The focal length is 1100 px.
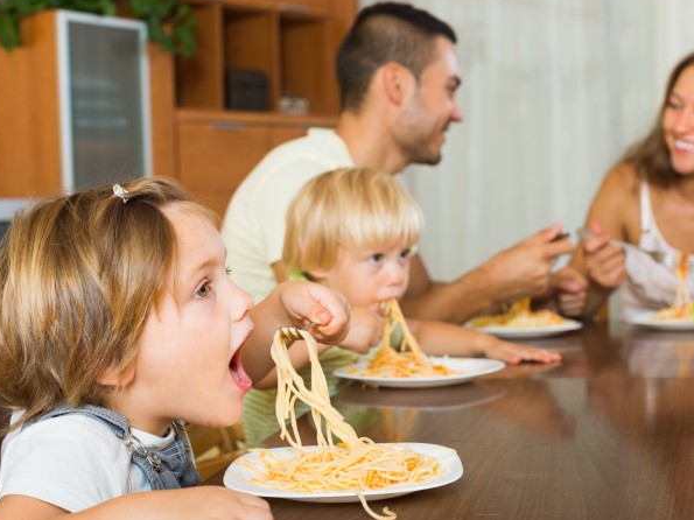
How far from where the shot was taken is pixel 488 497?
1.08m

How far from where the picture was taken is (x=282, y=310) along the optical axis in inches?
62.0

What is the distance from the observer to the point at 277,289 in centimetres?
157

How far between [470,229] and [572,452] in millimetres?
4628

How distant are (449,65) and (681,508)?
7.58 ft

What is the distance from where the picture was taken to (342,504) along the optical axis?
3.50 ft

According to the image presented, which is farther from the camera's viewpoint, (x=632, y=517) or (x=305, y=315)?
(x=305, y=315)

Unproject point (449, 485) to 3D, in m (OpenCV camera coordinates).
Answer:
(0.11, 0.23, 1.13)

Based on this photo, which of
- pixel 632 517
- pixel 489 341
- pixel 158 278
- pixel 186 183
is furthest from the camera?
pixel 186 183

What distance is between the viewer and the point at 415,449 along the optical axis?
1.21 m

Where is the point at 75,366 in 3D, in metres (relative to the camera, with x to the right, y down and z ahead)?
(-0.28, 0.11, 1.17)

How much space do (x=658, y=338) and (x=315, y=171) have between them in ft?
2.85

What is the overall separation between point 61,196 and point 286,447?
15.3 inches

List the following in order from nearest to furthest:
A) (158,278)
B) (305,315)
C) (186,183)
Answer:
(158,278), (305,315), (186,183)

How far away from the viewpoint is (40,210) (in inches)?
48.1

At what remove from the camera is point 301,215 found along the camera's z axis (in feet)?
7.30

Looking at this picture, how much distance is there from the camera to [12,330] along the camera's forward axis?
118cm

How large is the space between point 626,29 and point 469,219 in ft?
4.24

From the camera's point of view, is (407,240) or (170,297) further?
(407,240)

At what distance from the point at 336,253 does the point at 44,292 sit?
1.04m

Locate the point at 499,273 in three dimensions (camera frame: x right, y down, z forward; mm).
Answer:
(365, 32, 2627)

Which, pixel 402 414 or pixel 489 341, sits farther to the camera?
pixel 489 341

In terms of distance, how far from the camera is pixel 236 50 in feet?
19.8
